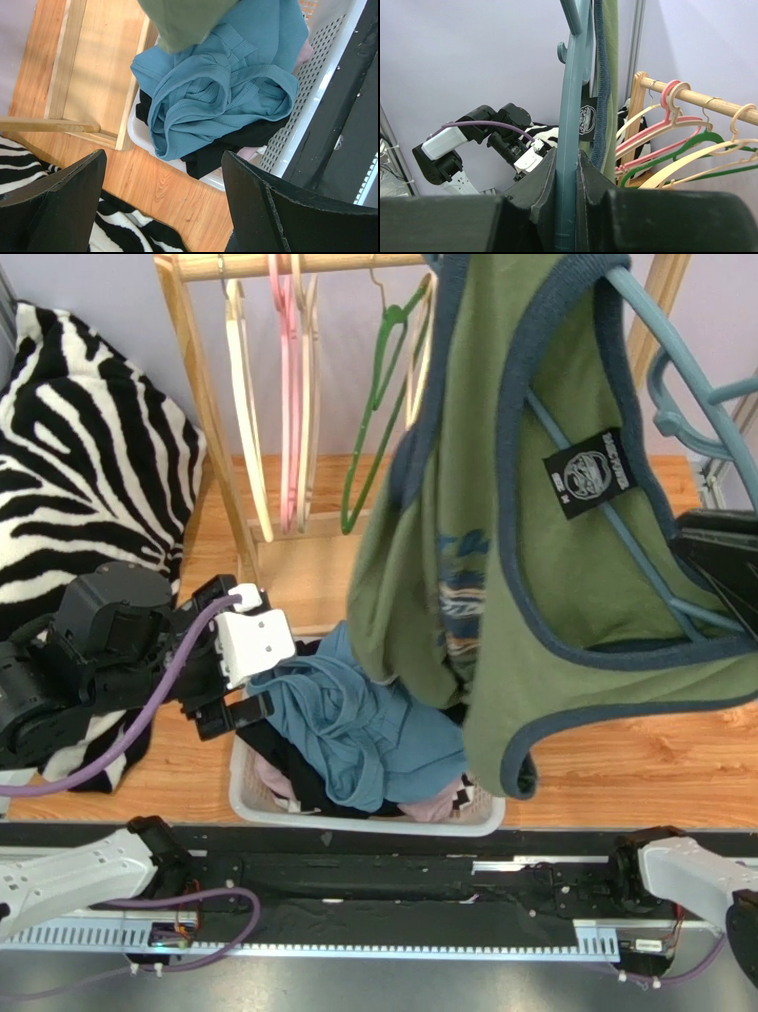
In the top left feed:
**Along the gripper's pointing direction, how far is the fingertip plane from the white perforated plastic basket at <324, 63>? Give it in cm. A rough figure will do. Digits only.**
19

**lateral delta fingertips to the white perforated plastic basket at <324, 63>
Give it in cm. A rough figure will do. Digits only. Use signs: + is right.**
22

